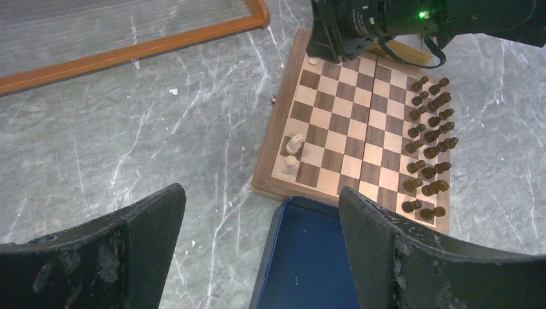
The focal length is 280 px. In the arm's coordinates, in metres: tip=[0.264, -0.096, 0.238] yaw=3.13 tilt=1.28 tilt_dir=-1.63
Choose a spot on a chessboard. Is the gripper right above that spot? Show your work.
Chessboard: at (344, 106)
Spot straight below the gripper: (234, 236)
Offset right in the picture ~ 0.154 m
Offset up in the picture ~ 0.196 m
Picture right, in the arm's axes = (cos(yaw), sin(yaw)) = (cos(3.13), sin(3.13)) = (-1.000, 0.012)
Picture up, in the arm's axes = (-sin(yaw), cos(yaw)) = (-0.012, -1.000)
Move = offset right * picture right + offset up * picture up = 0.154 * (-1.000, 0.012) + 0.196 * (-0.012, -1.000) = (-0.156, -0.194) m
New position = tip + move = (0.264, -0.096) + (-0.156, -0.194) = (0.108, -0.290) m
Length of the move = sqrt((-0.156)**2 + (-0.194)**2) = 0.249 m
Lined up (within 0.02 m)? 0.249 >= 0.02, so no
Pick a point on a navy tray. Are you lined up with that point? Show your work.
Navy tray: at (304, 280)
Spot straight below the gripper: (234, 236)
Offset right in the picture ~ 0.092 m
Offset up in the picture ~ -0.052 m
Picture right, in the arm's axes = (cos(yaw), sin(yaw)) = (cos(3.13), sin(3.13)) = (-1.000, 0.012)
Picture up, in the arm's axes = (-sin(yaw), cos(yaw)) = (-0.012, -1.000)
Move = offset right * picture right + offset up * picture up = 0.092 * (-1.000, 0.012) + (-0.052) * (-0.012, -1.000) = (-0.091, 0.053) m
New position = tip + move = (0.264, -0.096) + (-0.091, 0.053) = (0.173, -0.043) m
Length of the move = sqrt((-0.091)**2 + 0.053**2) = 0.105 m
Lined up (within 0.02 m)? 0.105 >= 0.02, so no
